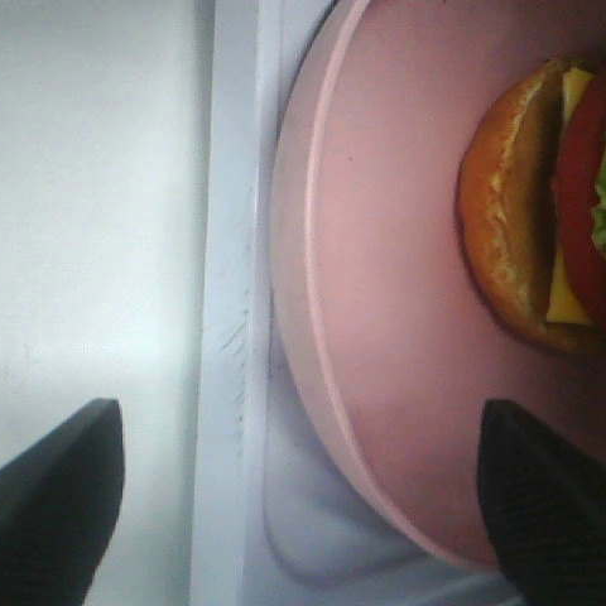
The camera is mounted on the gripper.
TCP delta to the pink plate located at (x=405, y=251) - 4 centimetres to the right / 0 centimetres up / 10 centimetres forward
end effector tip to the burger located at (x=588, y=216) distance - 13 centimetres
